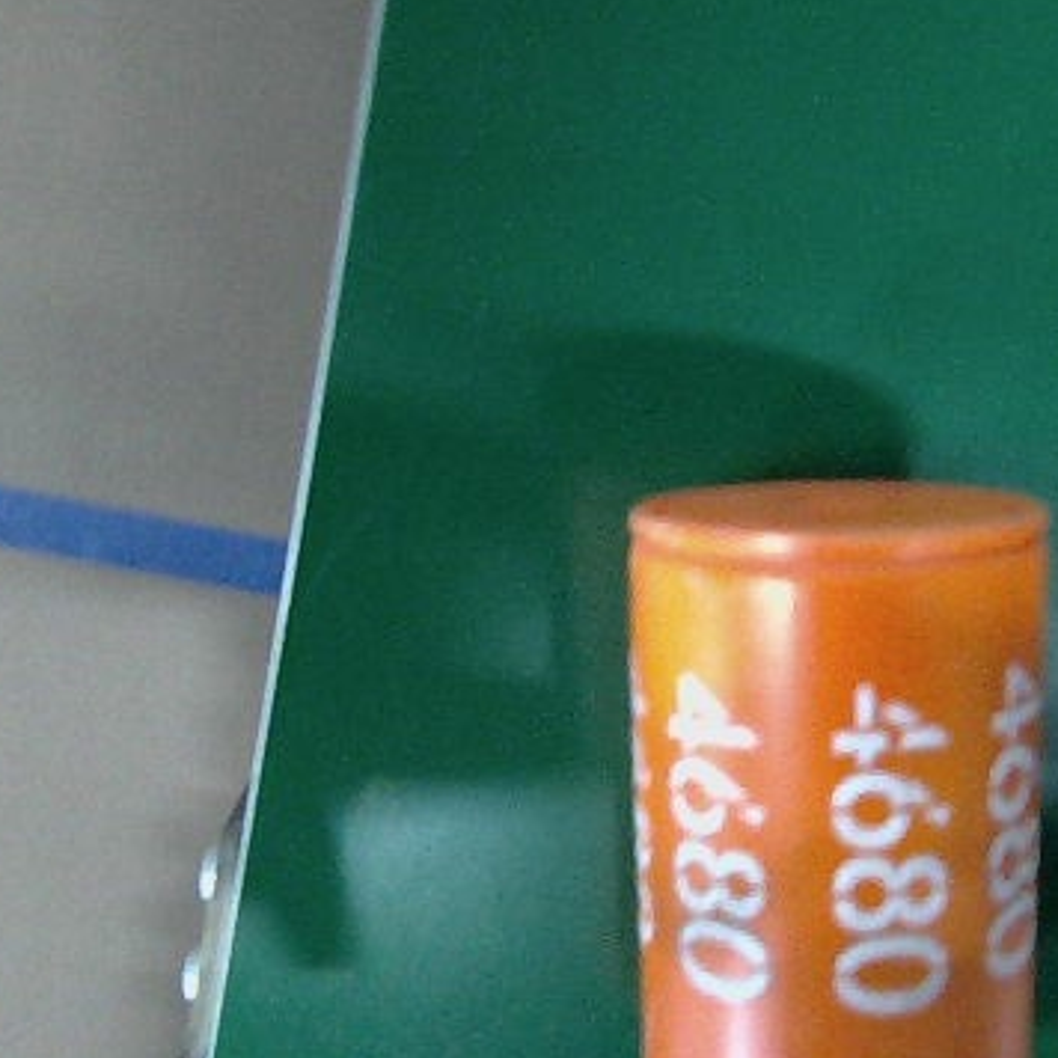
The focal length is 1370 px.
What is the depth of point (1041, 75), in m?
0.16
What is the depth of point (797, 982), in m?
0.15
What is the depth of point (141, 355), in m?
0.23
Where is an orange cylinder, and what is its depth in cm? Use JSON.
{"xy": [836, 637], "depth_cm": 13.8}
